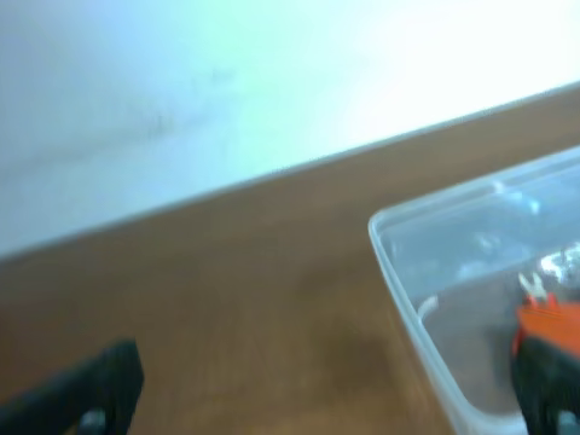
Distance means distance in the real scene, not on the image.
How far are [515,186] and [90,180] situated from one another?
609 mm

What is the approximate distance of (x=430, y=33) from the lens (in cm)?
57.0

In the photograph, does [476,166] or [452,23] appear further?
[452,23]

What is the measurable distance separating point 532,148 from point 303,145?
340 millimetres

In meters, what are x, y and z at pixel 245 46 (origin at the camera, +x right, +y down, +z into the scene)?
(-0.061, -0.242, 0.564)

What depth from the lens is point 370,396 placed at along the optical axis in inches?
11.69

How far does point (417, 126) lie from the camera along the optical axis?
0.64 metres

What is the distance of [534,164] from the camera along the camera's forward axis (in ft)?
1.01

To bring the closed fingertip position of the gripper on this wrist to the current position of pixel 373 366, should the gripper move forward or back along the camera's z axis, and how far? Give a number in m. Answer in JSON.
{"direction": "forward", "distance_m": 0.221}

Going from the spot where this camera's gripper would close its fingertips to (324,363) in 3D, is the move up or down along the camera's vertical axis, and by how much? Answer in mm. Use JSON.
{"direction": "down", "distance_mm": 91}

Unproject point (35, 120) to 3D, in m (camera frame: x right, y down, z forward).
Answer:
(-0.363, -0.140, 0.599)

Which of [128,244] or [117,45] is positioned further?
[128,244]

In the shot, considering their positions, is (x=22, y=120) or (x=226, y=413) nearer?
(x=226, y=413)

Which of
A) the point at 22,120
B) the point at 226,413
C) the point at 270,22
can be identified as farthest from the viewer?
the point at 22,120

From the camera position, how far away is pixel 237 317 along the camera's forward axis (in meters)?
0.41

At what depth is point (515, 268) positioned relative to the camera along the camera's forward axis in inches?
13.72

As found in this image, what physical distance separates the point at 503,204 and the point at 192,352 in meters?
0.32

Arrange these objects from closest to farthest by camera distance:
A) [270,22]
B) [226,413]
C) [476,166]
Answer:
[226,413]
[476,166]
[270,22]

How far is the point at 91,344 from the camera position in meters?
0.45

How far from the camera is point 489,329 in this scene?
0.31 meters

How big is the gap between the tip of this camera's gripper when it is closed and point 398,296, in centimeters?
16.0

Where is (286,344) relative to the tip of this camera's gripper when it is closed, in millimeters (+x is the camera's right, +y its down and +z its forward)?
(-11, 83, 268)

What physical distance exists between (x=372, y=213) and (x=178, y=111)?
332mm

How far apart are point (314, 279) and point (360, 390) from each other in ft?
0.46

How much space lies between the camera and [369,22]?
55.7cm

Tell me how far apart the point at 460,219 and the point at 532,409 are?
10.06 inches

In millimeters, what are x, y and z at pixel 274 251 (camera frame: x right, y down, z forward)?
(-17, 42, 486)
